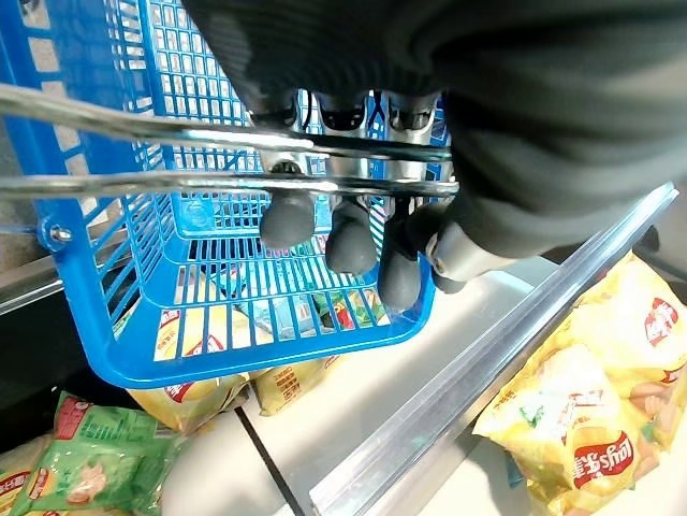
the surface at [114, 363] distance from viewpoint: 191 millimetres.
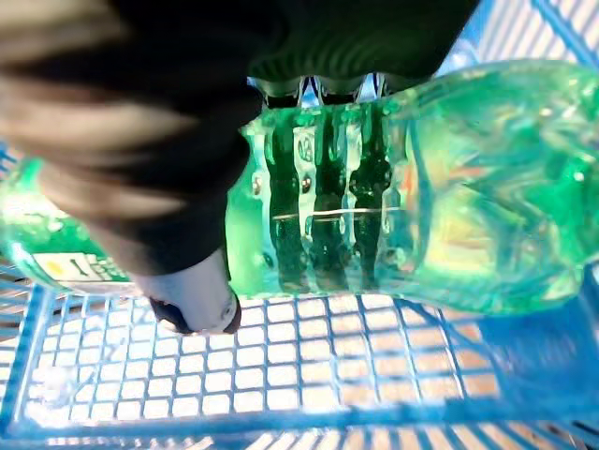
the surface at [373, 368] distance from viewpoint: 194 millimetres.
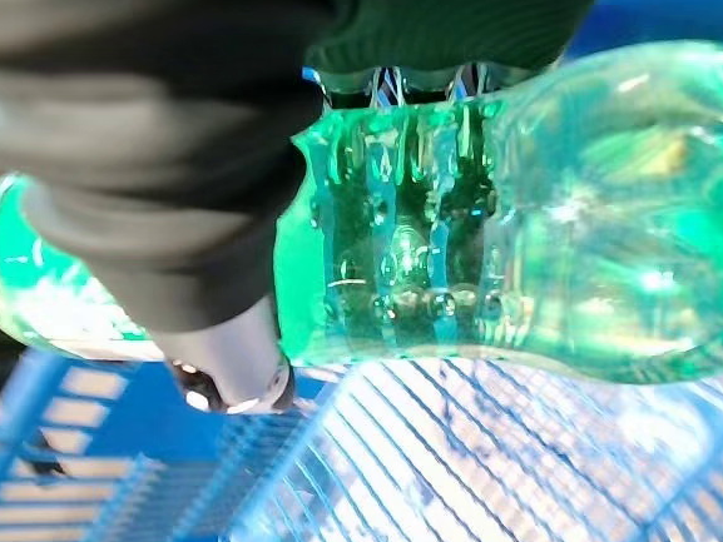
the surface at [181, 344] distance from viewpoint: 77 millimetres.
